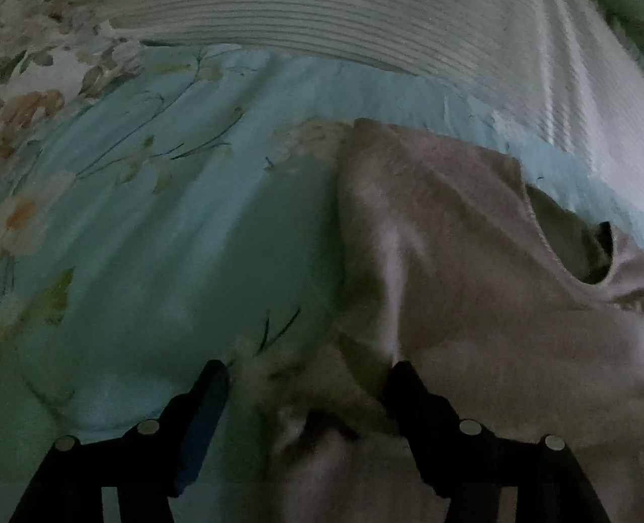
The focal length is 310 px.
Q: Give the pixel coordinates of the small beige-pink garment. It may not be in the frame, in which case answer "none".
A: (465, 275)
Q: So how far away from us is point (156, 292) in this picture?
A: 5.1 inches
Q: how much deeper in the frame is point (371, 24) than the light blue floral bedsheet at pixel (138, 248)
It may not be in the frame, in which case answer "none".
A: 4.9 inches
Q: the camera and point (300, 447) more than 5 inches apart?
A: no
